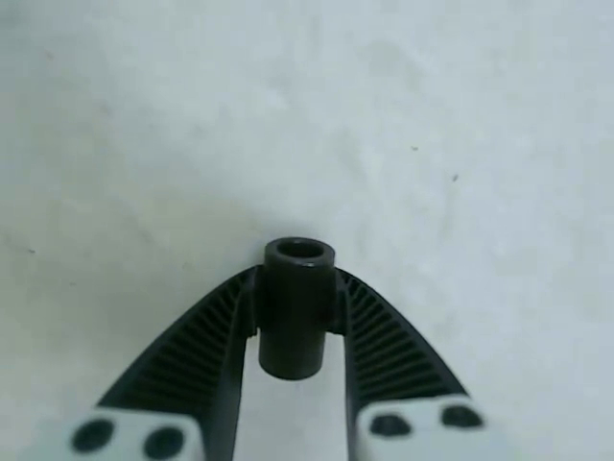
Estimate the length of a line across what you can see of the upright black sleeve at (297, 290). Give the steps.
Actual size ≈ 4.1 cm
Endpoints: (297, 237), (297, 379)
Apparent size = 379 - 237 = 142 px
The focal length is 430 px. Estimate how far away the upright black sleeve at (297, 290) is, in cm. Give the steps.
Distance = focal length * actual size / apparent size = 430 * 4.1 / 142 = 12.4 cm
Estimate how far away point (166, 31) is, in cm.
11.3
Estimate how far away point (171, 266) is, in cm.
13.0
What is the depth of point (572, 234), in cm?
12.9
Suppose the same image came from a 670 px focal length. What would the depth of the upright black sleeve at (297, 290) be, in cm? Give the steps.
Distance = focal length * actual size / apparent size = 670 * 4.1 / 142 = 19.3 cm
